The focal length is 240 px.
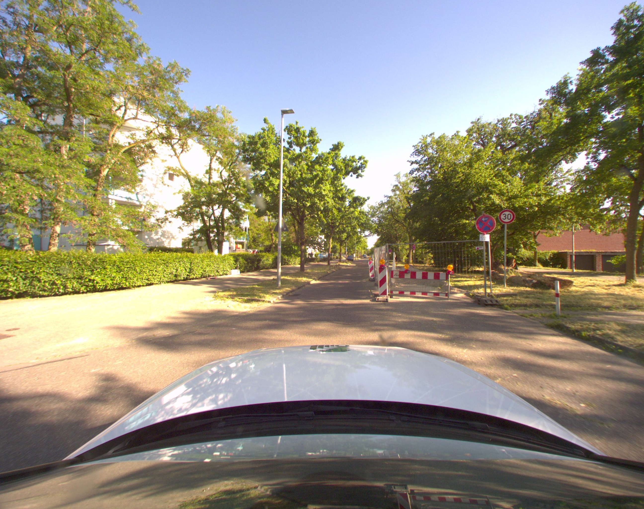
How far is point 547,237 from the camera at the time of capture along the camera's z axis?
109ft

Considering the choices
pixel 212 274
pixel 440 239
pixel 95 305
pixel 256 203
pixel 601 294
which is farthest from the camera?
pixel 440 239

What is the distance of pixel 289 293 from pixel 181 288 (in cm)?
493

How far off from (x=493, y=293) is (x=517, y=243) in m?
11.2

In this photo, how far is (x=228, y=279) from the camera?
14662mm

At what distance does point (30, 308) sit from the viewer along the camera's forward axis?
7076 mm

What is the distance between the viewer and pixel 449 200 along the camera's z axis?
48.6 ft

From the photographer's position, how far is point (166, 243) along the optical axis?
97.0 ft

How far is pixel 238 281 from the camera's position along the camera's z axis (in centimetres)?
1392

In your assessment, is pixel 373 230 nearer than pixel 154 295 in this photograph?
No

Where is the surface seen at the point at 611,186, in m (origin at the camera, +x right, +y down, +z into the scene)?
(14.11, -3.24, 11.93)

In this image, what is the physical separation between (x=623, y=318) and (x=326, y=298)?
25.4 feet

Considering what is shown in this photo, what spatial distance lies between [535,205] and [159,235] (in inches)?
1356

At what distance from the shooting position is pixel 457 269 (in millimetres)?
22437

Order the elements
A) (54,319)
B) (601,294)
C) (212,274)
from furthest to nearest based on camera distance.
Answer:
(212,274) > (601,294) > (54,319)

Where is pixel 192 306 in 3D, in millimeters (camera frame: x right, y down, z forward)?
(-4211, 1669, 7587)

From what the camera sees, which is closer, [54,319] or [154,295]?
[54,319]

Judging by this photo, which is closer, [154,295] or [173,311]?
[173,311]

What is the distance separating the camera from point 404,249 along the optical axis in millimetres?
45769

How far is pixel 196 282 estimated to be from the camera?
41.8 ft

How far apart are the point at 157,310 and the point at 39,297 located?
5.41m

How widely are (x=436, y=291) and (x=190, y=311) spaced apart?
9.45 m

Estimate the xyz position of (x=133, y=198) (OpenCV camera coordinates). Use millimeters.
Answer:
(-19936, -5504, 24824)
